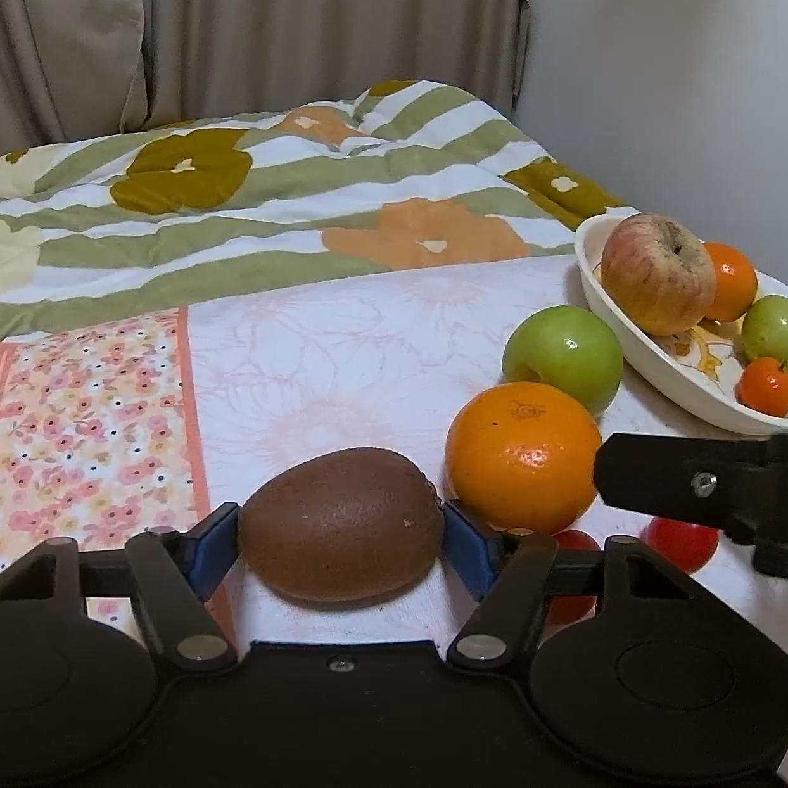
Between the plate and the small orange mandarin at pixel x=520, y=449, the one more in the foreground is the small orange mandarin.
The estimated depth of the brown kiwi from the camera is 12.8 cm.
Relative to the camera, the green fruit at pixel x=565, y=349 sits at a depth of 16.9 cm.
